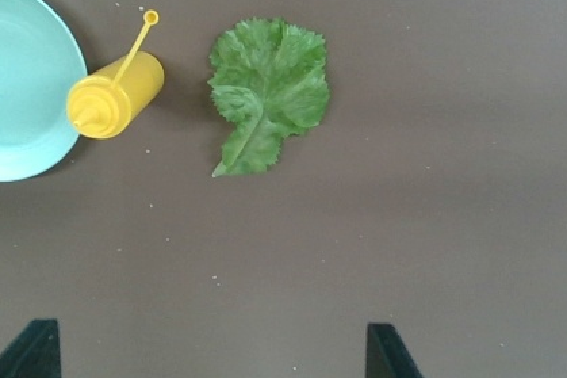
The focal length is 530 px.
(1) which way to nudge the arm for the green lettuce leaf, left or right
Return JSON.
Solution: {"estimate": "right"}
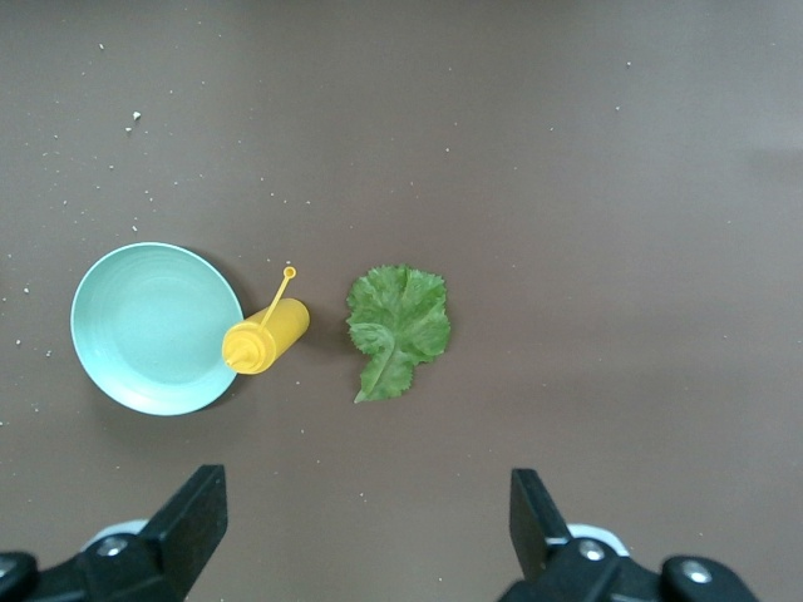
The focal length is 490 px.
(2) which way to nudge the arm for the yellow conical squeeze bottle, left or right
Return JSON.
Solution: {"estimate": "left"}
